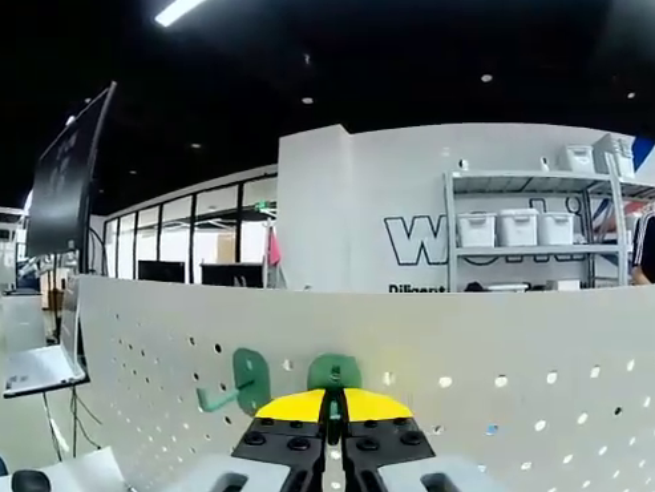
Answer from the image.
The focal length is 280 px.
Input: How far does pixel <158, 435> lie from the point of view of this shot? No need to be exact.
Output: 19 cm
Input: I'm wondering how far pixel <424, 307> is from pixel <243, 35>. No need to be exact.
Output: 236 cm
Input: Depth reading at pixel <243, 35>? No need to be exact.
Output: 164 cm
Input: is pixel <424, 307> behind pixel <211, 354> depth-wise
Answer yes or no.
Output: No
Input: which one closer to camera, pixel <112, 113> or pixel <392, 388>?
Output: Pixel <392, 388>
Input: From this vantage point, how far off is pixel <377, 375>? No need to be exact.
Output: 12 cm
Input: I'm wondering how far pixel <377, 375> is from pixel <158, 435>. No need to be exact.
Output: 23 cm
